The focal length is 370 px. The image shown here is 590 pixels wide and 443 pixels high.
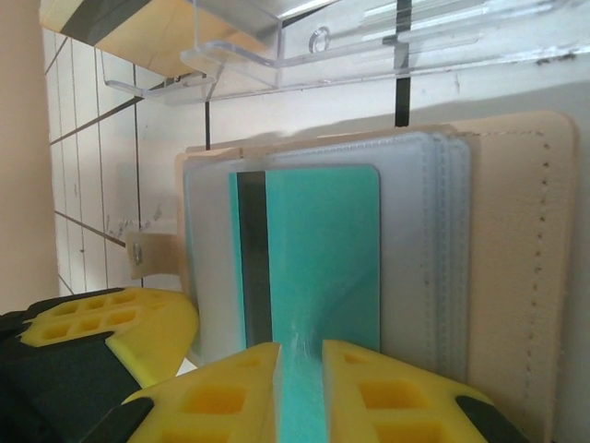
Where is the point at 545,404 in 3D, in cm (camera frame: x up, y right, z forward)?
(-3.2, 4.5, 6.4)

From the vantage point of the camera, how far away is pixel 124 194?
0.870 feet

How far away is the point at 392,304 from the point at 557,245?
1.35 inches

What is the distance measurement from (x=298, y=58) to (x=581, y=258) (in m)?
0.090

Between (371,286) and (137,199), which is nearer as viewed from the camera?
(371,286)

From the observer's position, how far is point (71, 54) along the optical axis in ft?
1.234

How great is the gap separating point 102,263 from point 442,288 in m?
0.334

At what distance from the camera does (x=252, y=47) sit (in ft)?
0.394

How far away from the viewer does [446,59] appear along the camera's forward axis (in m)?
0.077

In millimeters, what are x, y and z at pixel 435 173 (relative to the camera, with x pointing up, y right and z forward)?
(10, 28, 72)

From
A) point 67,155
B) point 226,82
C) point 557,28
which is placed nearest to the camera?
point 557,28

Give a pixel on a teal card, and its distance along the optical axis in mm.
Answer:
[323,249], 94 mm

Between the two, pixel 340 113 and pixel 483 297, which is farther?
pixel 340 113

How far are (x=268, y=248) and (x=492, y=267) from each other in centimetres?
6.3

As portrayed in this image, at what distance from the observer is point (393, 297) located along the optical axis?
3.22 inches

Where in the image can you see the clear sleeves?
(419,249)

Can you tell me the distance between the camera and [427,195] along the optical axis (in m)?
0.074

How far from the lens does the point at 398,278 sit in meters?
0.080

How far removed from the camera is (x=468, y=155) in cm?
6.8
